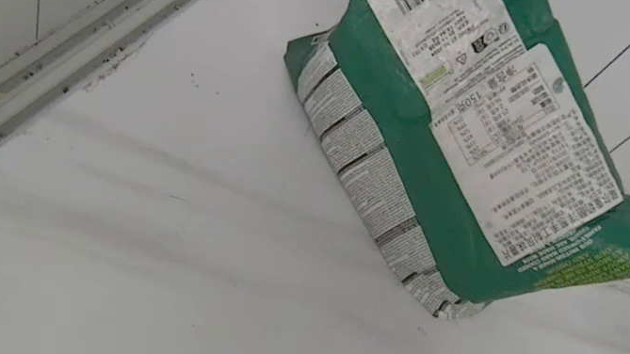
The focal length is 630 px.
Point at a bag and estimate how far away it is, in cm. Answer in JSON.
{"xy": [440, 85], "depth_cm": 37.1}
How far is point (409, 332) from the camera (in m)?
0.410
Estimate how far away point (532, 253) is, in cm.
34.7
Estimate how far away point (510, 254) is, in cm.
35.4
